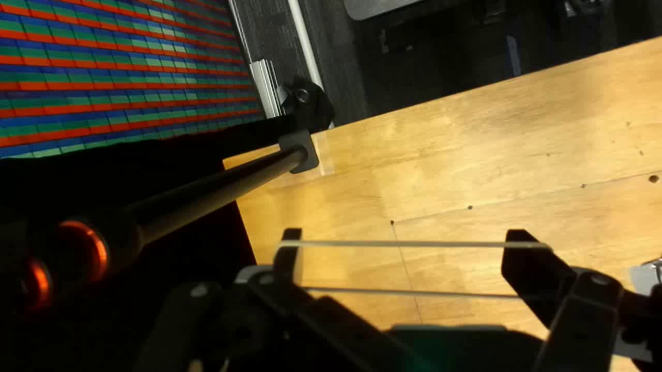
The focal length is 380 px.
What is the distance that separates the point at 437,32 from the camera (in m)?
1.140

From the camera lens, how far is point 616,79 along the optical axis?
0.418 meters

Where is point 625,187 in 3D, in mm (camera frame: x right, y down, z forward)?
(336, 0, 435)

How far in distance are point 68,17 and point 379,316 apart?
694 mm

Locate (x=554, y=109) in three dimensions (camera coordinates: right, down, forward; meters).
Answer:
(0.257, -0.091, 0.439)

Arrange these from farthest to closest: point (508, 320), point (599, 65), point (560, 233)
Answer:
point (508, 320)
point (560, 233)
point (599, 65)

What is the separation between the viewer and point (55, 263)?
0.564ft

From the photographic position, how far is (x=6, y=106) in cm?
50.4

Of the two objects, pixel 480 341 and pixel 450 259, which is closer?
pixel 480 341

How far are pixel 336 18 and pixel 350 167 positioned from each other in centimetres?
85.4

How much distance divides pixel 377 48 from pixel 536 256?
1.159 m

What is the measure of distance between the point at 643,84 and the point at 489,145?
167 mm

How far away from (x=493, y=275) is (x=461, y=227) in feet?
0.254

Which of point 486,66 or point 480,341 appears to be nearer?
point 480,341

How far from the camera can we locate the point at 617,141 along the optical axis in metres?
0.427

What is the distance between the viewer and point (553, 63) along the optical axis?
3.546 feet

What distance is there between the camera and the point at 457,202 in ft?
1.601

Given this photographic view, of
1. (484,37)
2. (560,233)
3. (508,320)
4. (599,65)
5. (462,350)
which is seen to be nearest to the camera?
(462,350)

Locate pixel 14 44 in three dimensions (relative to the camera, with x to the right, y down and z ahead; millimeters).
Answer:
(-444, -201, 530)

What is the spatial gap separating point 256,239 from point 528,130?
0.406 metres

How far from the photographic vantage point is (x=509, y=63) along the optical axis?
1.114 metres

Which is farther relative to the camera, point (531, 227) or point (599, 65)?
point (531, 227)

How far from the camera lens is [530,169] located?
0.457 meters
